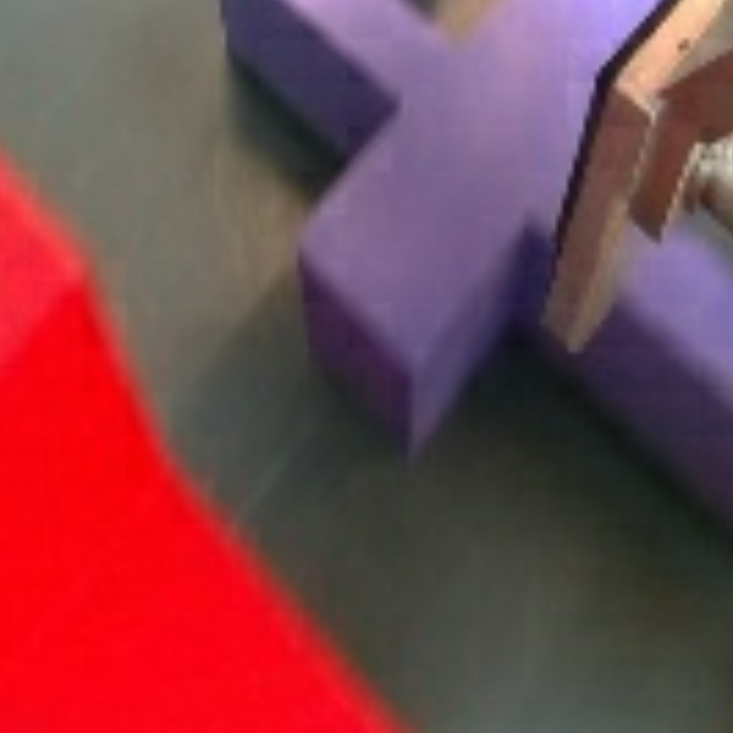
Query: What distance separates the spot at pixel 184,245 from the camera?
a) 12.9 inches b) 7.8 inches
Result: b
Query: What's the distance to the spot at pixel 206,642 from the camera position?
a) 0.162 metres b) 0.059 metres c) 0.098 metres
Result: c
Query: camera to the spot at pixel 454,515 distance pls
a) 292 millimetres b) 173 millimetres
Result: b
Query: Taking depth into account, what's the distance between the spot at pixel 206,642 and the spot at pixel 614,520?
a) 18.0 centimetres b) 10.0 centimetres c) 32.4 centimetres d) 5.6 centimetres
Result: b
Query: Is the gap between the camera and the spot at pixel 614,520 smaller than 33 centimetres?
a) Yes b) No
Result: a
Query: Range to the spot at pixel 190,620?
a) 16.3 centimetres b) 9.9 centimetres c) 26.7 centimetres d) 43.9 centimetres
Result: b
